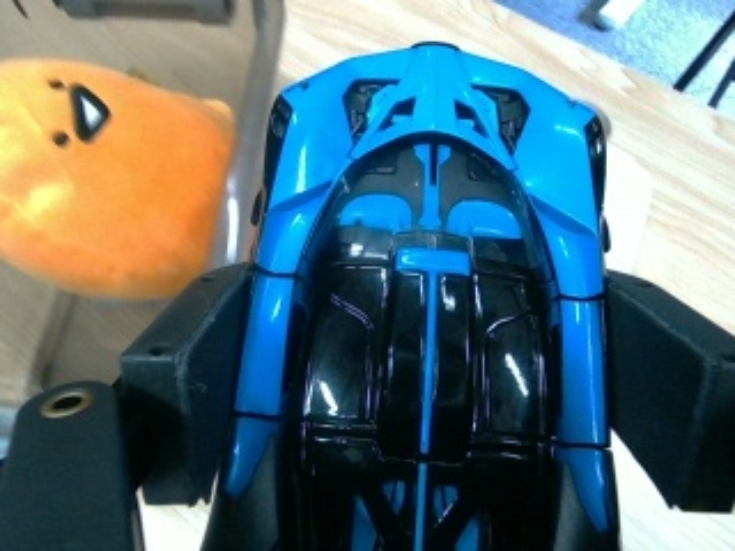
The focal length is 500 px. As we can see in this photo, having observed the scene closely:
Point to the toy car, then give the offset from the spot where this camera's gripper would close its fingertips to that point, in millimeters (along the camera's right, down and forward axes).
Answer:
(432, 265), offset (2, -8, -30)

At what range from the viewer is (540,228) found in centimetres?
8.4

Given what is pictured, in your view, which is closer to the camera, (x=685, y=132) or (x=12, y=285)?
(x=12, y=285)

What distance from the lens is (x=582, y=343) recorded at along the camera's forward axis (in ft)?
0.26

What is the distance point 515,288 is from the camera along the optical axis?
8.3 centimetres

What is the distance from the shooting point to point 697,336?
0.225 ft

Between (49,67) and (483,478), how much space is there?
9.64 inches

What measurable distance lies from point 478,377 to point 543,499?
0.068ft

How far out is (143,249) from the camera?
225 millimetres

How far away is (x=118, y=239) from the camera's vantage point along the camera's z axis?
22.0cm

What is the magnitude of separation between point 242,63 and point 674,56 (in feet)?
4.57

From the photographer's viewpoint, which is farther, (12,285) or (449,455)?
(12,285)

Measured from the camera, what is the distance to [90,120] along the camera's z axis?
0.706 feet

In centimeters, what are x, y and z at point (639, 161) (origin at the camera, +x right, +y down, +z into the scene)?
(20.2, -8.5, 37.0)

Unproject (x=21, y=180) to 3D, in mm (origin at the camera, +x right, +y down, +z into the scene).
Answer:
(-144, -40, 206)

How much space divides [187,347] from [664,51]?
5.433 ft

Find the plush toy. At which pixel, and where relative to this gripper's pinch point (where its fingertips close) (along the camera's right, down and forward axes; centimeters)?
(74, 173), offset (-13.3, -5.0, 9.9)

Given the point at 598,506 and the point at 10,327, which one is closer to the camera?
the point at 598,506

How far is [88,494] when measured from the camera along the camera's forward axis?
49 millimetres
